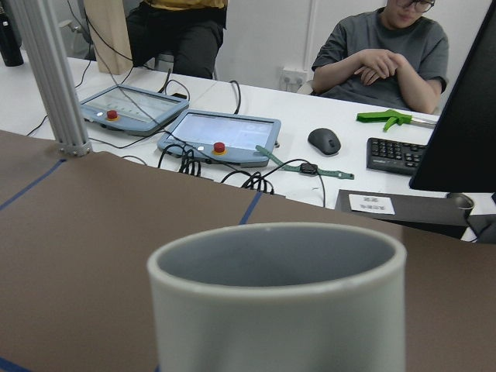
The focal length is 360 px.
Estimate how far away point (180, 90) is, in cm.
126.6
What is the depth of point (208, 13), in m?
1.640
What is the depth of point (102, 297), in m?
0.479
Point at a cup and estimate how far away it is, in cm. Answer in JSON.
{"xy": [283, 296], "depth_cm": 10.1}
